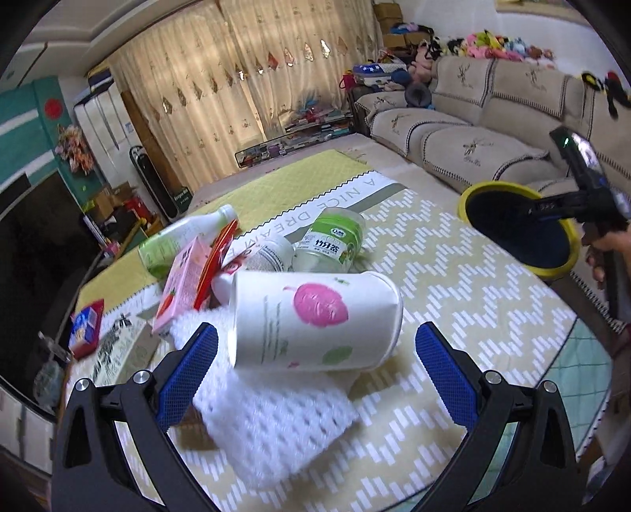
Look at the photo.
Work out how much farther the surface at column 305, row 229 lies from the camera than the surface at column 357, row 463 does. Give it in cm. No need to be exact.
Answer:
19 centimeters more distance.
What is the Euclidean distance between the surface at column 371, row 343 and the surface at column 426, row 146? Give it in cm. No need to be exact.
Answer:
It's about 145 centimeters.
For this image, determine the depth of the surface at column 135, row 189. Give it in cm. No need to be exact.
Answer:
That's 186 centimeters.
